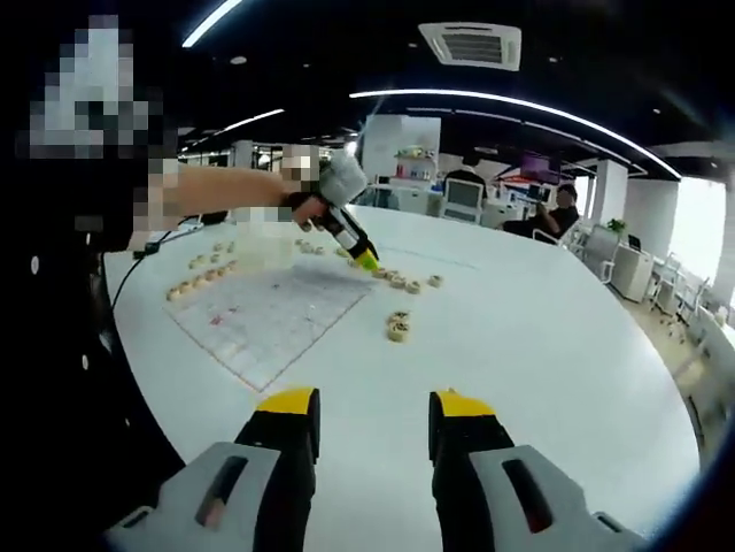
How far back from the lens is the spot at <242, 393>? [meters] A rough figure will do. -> 0.18 metres
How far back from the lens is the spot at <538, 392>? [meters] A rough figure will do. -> 0.19 metres
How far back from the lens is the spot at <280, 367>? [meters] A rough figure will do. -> 0.22 metres
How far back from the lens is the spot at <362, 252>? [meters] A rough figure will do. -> 0.38 metres
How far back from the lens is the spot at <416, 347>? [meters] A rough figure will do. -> 0.27 metres
